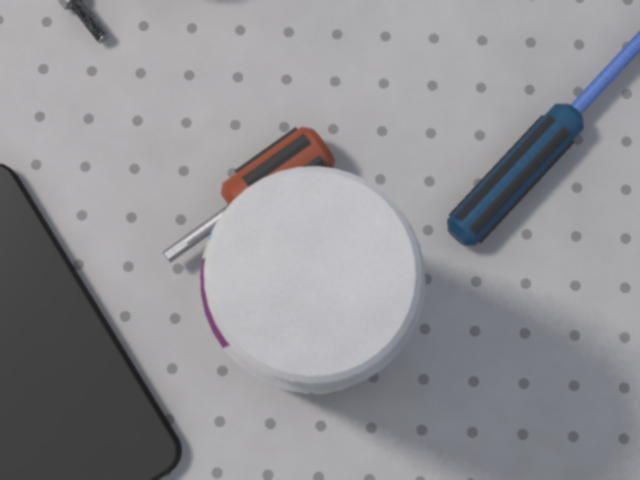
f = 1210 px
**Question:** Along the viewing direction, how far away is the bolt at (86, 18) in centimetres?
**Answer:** The z-distance from the camera to the bolt at (86, 18) is 49.9 cm.

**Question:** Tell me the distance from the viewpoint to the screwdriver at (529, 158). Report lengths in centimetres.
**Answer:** In camera coordinates, the screwdriver at (529, 158) has a depth of 48.3 cm.

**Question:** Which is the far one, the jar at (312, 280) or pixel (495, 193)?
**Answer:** As for the jar at (312, 280) and pixel (495, 193), the farther away is pixel (495, 193).

